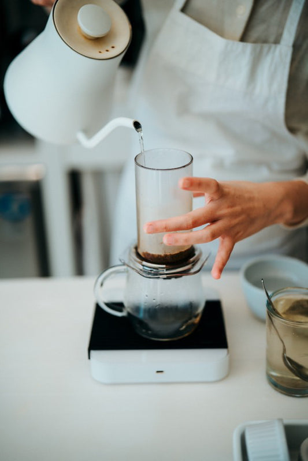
The depth of the carafe handle at (100, 285) is 82.1 centimeters.
In camera coordinates, the kettle spout at (107, 131) has a depth of 77.4 centimeters.
The digital kitchen scale at (155, 355) is at a depth of 79.3 centimeters.
Comparing point (159, 1) and the glass brewing cylinder at (161, 199), the smaller distance from the camera belongs to the glass brewing cylinder at (161, 199).
